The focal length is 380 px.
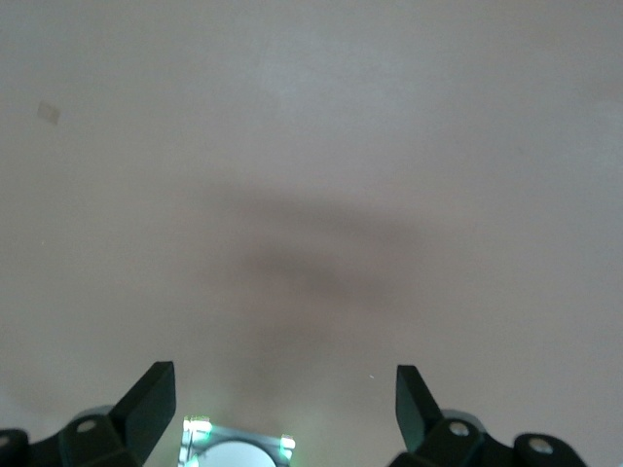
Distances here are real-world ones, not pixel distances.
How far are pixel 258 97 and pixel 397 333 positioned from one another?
16.17 inches

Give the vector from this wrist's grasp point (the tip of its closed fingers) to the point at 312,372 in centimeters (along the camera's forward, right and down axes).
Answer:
(45.6, 0.9, 16.7)

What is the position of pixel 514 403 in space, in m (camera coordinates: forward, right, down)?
(0.630, 0.339, 0.284)

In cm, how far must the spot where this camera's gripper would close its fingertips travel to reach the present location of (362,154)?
40.9

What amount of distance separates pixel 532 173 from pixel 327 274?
1.076 feet

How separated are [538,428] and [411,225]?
0.436 metres

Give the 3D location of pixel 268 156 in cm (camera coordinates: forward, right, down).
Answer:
(52.8, -6.4, -11.1)

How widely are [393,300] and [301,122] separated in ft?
0.983

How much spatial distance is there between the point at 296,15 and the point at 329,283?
0.373m

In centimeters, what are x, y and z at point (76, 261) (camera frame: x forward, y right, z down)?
(57.5, -36.5, 4.0)

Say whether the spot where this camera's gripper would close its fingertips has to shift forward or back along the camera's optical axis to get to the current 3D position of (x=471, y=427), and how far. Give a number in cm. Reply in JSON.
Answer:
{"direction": "back", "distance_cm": 6.1}

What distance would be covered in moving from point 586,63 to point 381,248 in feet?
1.191

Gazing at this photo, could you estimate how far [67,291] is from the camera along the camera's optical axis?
588 millimetres

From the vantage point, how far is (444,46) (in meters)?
0.487

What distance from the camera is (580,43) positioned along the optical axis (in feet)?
1.587

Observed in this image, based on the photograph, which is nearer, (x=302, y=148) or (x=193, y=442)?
(x=302, y=148)

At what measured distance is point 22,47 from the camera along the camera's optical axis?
1.627 feet

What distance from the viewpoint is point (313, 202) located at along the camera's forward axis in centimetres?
54.5

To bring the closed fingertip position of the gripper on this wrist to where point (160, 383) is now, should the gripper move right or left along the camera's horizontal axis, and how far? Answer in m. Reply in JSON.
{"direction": "left", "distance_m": 0.044}

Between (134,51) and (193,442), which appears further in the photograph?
(193,442)

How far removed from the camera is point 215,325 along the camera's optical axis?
1.969 feet

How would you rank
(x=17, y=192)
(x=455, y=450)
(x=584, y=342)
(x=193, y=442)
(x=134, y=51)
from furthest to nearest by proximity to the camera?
(x=193, y=442), (x=584, y=342), (x=17, y=192), (x=134, y=51), (x=455, y=450)

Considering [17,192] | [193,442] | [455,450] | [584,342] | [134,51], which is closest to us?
[455,450]

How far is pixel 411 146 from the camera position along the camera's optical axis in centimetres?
52.2

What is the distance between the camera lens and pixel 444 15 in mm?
477

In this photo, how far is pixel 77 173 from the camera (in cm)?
53.9
